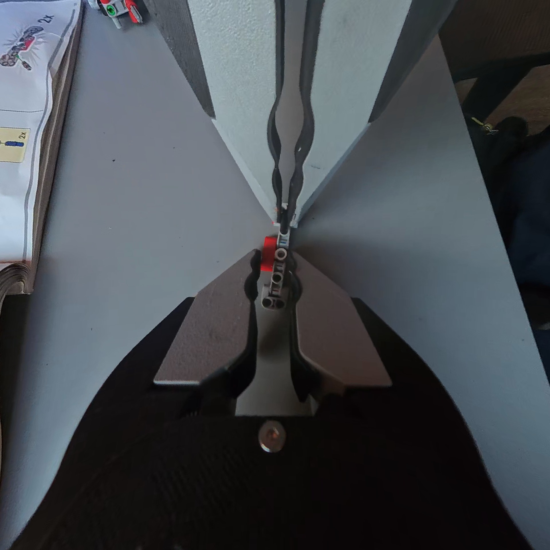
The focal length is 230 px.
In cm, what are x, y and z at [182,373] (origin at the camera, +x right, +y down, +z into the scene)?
(-2.6, 2.8, 6.6)

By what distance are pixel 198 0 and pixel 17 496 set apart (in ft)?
0.773

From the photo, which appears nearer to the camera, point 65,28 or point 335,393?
point 335,393

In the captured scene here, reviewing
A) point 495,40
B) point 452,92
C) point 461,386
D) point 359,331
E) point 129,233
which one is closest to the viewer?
point 359,331

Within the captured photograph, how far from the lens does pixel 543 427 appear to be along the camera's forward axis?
129 mm

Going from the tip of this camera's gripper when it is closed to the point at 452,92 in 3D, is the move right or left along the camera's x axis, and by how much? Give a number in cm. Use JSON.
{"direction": "right", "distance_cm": 14.2}

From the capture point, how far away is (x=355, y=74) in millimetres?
75

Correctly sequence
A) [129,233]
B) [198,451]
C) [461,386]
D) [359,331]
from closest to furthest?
[198,451] < [359,331] < [461,386] < [129,233]

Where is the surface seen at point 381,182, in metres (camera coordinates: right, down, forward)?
(0.077, -0.067, 0.168)

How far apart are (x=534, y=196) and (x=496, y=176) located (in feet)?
0.219

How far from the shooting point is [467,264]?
15.2 cm

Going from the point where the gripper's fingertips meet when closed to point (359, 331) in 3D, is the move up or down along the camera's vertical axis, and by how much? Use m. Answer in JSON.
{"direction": "down", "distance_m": 0.035}

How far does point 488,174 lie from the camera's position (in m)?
0.258

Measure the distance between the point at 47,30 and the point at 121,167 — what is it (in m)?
0.150

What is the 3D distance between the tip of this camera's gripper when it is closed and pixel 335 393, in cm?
10.2

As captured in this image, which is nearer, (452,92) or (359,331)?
(359,331)

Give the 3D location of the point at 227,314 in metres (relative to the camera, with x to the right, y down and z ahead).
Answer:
(-0.018, 0.015, 0.086)

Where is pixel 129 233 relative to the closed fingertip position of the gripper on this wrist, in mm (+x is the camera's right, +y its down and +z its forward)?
(-101, -14, 8)

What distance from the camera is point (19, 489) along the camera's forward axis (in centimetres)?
12.5

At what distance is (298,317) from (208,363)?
3.5cm

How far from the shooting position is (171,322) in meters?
0.083

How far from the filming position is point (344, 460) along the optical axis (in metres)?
0.046

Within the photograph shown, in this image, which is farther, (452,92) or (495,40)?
(495,40)

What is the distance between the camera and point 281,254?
147 mm

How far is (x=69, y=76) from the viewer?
0.191 metres

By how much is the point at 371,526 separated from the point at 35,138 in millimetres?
269

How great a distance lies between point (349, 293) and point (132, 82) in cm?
24.3
